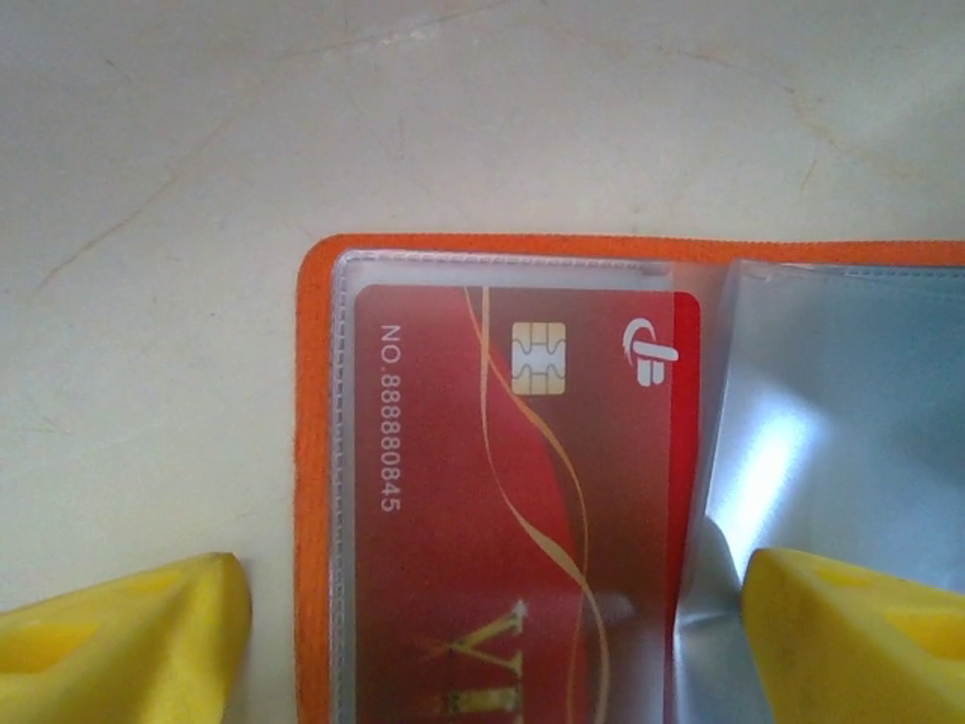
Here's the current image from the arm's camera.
Input: Fingertips to the red credit card at (528, 415): how far? I need it in cm. Digits only.
Output: 2.7
